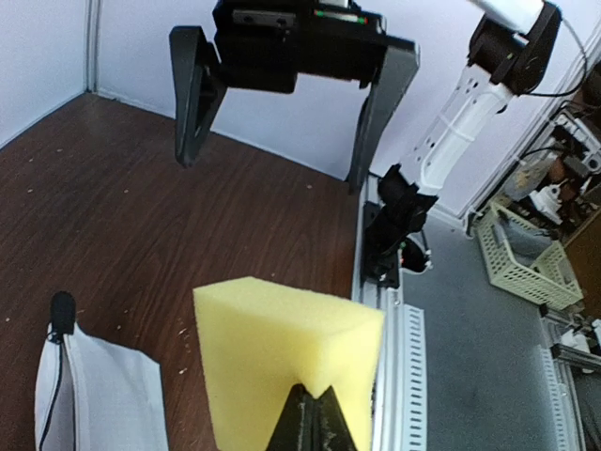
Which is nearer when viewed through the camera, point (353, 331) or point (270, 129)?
point (353, 331)

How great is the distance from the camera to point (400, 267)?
53.6 centimetres

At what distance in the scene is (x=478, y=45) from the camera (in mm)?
313

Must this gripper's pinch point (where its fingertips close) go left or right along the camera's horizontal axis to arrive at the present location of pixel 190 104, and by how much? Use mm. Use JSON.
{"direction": "left", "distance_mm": 66}

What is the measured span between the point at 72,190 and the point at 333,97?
1.700ft

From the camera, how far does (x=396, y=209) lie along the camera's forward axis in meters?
0.460

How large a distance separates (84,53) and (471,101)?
819 mm

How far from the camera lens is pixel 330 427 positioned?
0.217 ft

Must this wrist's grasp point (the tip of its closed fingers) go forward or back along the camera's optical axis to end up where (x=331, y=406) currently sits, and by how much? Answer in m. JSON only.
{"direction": "back", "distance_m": 0.017}

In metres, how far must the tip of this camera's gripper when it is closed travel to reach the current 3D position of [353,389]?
0.014

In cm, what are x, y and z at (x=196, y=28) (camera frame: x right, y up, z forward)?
(-6.2, 11.3, 14.2)

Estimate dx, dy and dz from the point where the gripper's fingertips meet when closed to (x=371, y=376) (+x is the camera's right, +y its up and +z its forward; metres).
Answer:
(0.021, 0.003, 0.009)

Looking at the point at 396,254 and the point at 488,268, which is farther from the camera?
the point at 488,268

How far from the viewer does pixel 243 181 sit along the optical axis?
551mm

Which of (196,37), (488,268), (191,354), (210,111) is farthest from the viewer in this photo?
(488,268)

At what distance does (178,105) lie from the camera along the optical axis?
0.505ft

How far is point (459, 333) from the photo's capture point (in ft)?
1.570

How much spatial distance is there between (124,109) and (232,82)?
21.61 inches

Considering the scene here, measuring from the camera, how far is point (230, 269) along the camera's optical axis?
0.420 meters

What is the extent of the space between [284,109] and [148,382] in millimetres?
574

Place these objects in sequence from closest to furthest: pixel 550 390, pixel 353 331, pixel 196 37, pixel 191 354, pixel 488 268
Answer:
1. pixel 353 331
2. pixel 196 37
3. pixel 191 354
4. pixel 550 390
5. pixel 488 268

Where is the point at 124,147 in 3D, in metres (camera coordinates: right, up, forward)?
(-0.341, 0.160, 0.503)

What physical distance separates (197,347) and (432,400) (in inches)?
12.59

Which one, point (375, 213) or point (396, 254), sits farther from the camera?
point (375, 213)

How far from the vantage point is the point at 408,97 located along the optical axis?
58.6 centimetres

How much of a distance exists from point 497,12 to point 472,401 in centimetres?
51.3

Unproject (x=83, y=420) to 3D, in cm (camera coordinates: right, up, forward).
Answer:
(-18.4, -15.1, 18.2)
